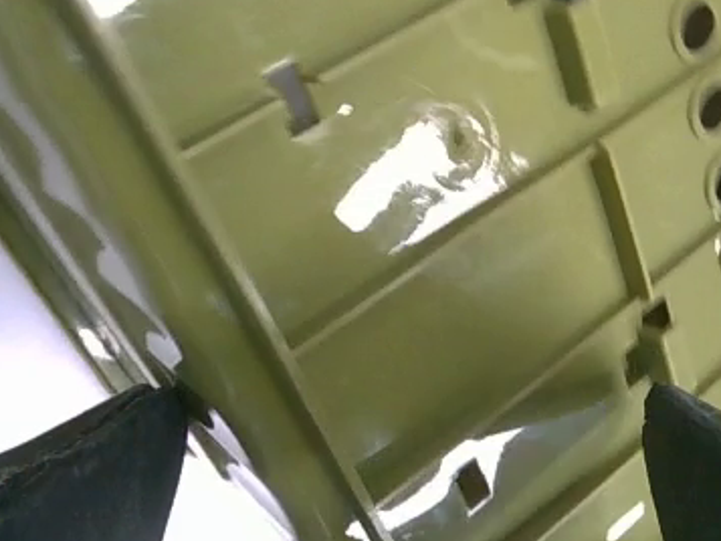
Q1. Find the depth of the point at [697, 251]. Measure in centimetres.
A1. About 15.6 cm

Q2. Find the depth of the point at [126, 176]. Measure in centimetres.
A2. About 9.8 cm

Q3. Find the depth of the point at [558, 461]. Measure in centimetres.
A3. About 14.7 cm

Q4. Find the depth of the point at [699, 517]. Measure in centimetres.
A4. About 11.4 cm

